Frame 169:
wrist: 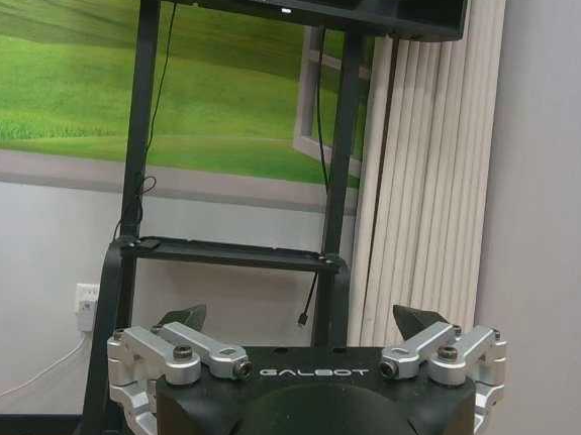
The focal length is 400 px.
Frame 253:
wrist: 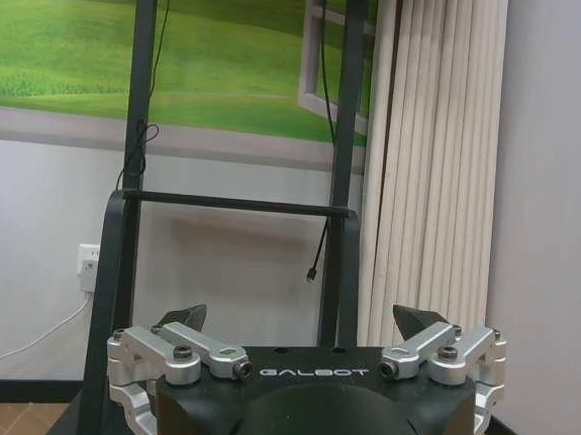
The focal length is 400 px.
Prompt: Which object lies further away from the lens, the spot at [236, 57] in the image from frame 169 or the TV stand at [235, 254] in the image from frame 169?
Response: The spot at [236, 57] in the image from frame 169.

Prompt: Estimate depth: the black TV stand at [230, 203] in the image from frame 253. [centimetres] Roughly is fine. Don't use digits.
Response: Eighty-one centimetres.

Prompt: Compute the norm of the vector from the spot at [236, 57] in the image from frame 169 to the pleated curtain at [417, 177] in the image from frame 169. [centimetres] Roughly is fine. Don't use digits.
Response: Sixty-one centimetres.

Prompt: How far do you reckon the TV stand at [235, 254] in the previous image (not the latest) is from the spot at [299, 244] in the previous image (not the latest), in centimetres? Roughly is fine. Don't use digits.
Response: Thirty-two centimetres.

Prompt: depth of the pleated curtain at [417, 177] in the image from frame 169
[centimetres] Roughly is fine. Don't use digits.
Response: One hundred nine centimetres.

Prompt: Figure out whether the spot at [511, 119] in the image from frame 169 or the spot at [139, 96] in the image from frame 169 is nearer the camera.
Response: The spot at [139, 96] in the image from frame 169.

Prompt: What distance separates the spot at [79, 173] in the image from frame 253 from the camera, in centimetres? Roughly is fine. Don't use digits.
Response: One hundred three centimetres.

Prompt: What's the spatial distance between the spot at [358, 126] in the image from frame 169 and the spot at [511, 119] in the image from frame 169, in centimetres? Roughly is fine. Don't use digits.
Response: Forty-two centimetres.

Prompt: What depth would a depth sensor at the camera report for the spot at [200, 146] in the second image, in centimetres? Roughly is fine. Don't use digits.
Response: One hundred nine centimetres.

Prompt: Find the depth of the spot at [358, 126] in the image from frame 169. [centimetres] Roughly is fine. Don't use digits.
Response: One hundred eighteen centimetres.

